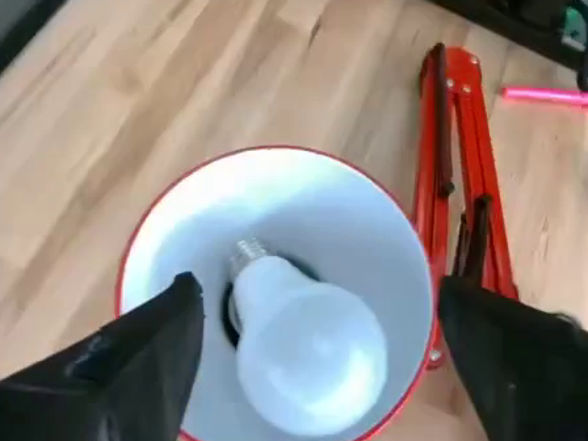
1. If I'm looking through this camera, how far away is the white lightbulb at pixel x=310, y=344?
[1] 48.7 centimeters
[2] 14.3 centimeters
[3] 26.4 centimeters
2
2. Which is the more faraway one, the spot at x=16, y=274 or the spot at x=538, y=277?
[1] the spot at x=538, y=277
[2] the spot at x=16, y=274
1
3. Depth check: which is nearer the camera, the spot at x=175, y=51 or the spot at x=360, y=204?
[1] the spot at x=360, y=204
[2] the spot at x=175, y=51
1
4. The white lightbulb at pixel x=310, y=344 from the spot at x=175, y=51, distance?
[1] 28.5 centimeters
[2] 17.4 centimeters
1
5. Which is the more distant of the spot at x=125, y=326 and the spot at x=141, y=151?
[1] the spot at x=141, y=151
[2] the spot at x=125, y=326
1
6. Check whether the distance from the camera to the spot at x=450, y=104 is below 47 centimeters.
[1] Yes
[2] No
1
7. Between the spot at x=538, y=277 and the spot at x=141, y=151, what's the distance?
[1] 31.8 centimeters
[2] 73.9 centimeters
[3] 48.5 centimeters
1
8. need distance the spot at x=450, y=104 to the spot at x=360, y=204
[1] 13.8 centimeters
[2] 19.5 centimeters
2
